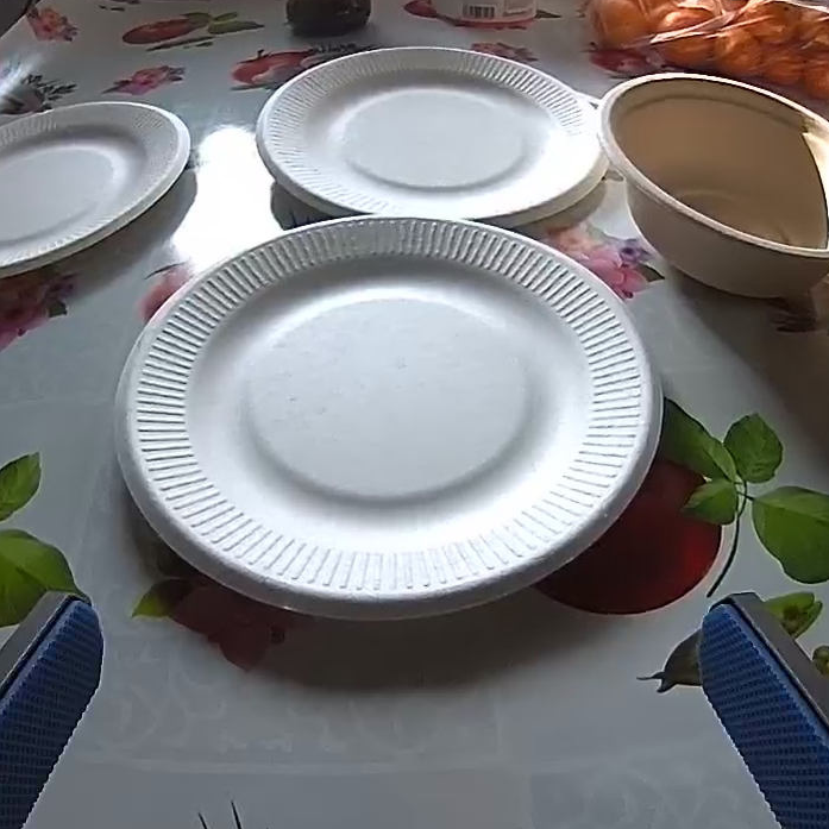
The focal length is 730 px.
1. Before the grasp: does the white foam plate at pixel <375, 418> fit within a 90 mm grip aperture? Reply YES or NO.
NO
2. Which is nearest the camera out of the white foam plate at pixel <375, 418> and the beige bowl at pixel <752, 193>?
the white foam plate
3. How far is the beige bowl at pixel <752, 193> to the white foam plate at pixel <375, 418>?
approx. 214 mm
